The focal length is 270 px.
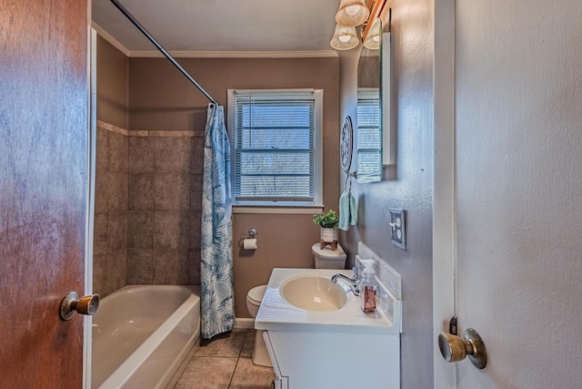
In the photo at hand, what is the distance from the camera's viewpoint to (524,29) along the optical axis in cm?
46

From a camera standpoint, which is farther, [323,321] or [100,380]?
[100,380]

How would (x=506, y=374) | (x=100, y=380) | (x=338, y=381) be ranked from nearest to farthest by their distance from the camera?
(x=506, y=374), (x=338, y=381), (x=100, y=380)

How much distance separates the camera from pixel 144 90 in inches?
99.7

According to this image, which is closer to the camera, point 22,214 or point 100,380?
point 22,214

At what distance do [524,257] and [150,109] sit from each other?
9.29 feet

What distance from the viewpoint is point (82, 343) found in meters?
0.75

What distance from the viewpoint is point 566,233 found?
384mm

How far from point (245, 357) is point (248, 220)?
1.11 meters

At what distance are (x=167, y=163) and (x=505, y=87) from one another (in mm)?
2537

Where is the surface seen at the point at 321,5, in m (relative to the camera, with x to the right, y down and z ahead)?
(0.21, -1.32, 1.88)

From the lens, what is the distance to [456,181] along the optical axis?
2.19 ft

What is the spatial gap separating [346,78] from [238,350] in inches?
93.2

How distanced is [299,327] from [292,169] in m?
1.67

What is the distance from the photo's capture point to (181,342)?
1917mm

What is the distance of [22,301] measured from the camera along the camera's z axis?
0.55 meters

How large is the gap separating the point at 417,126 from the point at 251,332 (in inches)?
89.7

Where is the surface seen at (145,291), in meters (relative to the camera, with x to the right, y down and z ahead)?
(-1.32, 0.87, 2.43)

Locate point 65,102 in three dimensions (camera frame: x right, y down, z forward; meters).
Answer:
(-0.56, -0.23, 0.67)

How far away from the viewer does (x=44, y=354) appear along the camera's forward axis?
23.9 inches

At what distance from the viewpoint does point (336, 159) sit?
2502mm

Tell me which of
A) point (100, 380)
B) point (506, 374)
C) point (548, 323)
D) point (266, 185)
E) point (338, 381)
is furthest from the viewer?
point (266, 185)

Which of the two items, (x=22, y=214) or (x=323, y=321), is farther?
(x=323, y=321)
